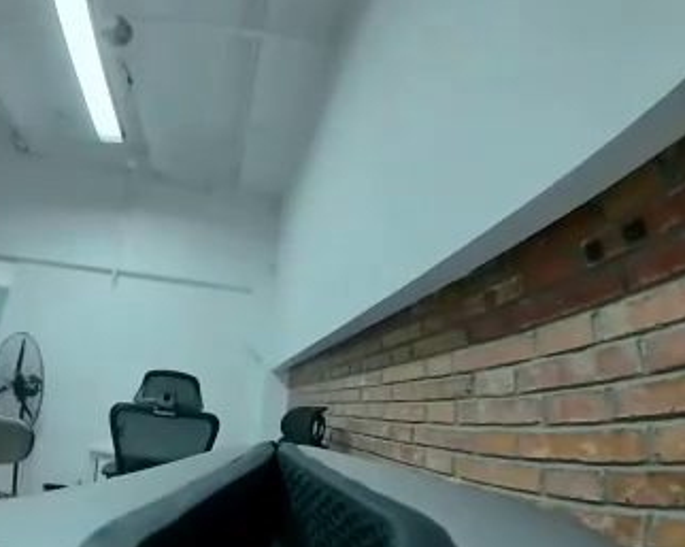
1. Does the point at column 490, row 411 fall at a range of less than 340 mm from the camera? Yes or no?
No.
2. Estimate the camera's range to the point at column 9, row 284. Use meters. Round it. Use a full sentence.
In this image, the depth of the point at column 9, row 284 is roughly 1.98 m.
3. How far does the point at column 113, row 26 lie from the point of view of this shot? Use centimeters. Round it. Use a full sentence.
The point at column 113, row 26 appears at a camera distance of 119 cm.
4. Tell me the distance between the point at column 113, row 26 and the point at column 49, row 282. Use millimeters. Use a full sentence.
The straight-line distance between the point at column 113, row 26 and the point at column 49, row 282 is 2204 mm.
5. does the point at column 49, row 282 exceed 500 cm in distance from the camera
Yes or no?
No.
